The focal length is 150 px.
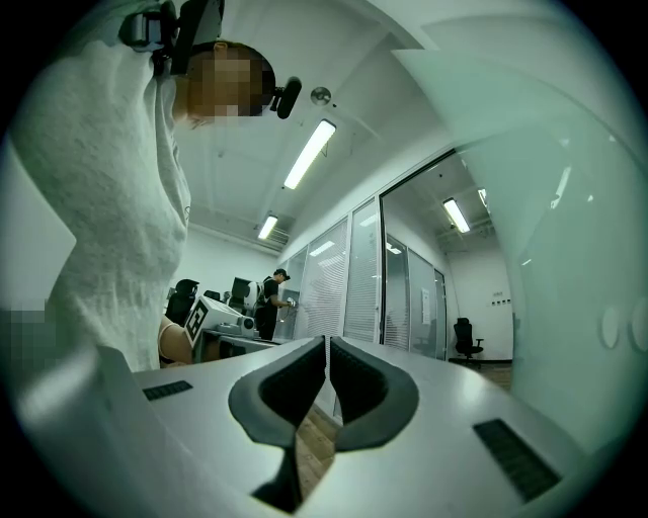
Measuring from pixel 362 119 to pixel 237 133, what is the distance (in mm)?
2022

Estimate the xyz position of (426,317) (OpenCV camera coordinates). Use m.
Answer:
(1.742, 1.007, 2.291)

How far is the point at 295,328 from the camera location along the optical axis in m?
2.396

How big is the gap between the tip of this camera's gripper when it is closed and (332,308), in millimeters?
1621

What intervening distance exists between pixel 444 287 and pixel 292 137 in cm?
442.0

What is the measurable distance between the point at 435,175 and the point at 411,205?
0.806 m

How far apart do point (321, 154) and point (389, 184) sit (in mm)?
1661

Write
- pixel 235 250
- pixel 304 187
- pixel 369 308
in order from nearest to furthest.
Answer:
pixel 369 308 → pixel 304 187 → pixel 235 250

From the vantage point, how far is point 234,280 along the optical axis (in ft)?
14.387

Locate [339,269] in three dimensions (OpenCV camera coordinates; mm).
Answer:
(151, 118, 1753)

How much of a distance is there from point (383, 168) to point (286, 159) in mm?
1878

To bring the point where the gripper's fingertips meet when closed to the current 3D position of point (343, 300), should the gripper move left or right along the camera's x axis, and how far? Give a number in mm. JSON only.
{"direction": "right", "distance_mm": 179}

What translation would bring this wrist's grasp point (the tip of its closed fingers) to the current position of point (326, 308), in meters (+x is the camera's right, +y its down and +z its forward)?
(0.006, 0.525, 1.656)

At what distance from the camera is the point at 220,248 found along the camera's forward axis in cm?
421.6

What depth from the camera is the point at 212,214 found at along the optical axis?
3.850m

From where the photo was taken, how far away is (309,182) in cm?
301.9

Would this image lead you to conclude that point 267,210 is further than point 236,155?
Yes

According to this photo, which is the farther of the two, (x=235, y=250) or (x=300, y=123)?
(x=235, y=250)

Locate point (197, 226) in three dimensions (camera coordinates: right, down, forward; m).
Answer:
(-4.038, -1.049, 3.907)

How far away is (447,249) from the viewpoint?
11.195ft

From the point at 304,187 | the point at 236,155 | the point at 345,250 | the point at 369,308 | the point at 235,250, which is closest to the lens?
the point at 369,308

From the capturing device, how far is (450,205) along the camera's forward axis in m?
1.987

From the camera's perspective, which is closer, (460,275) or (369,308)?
(369,308)

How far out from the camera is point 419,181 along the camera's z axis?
2434 mm

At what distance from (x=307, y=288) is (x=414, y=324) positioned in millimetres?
1768

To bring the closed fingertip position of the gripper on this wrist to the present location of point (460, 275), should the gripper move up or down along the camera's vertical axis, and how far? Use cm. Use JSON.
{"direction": "down", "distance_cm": 34.2}

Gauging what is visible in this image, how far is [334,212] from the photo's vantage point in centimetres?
225.4
